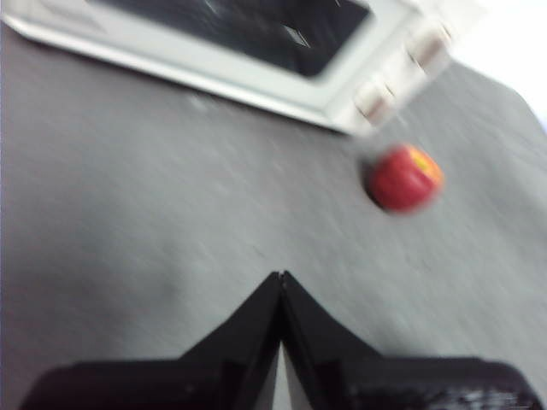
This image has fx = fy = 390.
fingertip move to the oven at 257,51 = Left: 2 centimeters, up: 8 centimeters and forward: 27 centimeters
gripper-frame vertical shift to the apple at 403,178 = Down: 5 centimeters
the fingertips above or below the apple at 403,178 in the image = Below
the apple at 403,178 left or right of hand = Right
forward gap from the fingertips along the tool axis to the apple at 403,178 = 30 centimeters
